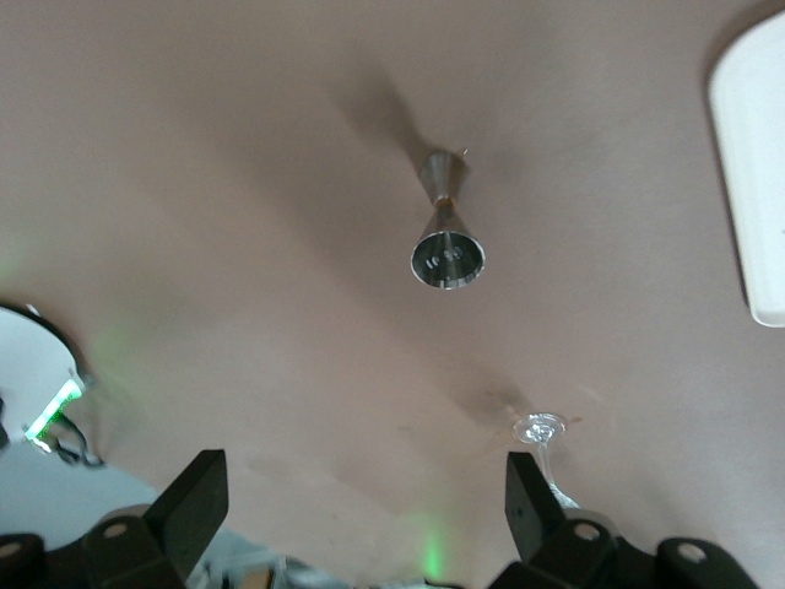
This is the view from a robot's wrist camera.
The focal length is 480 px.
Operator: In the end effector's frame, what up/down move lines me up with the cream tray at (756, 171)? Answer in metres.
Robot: 0.145 metres up
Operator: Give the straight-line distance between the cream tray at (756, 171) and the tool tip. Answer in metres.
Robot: around 0.394 metres
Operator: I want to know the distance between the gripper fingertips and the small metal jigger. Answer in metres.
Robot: around 0.173 metres
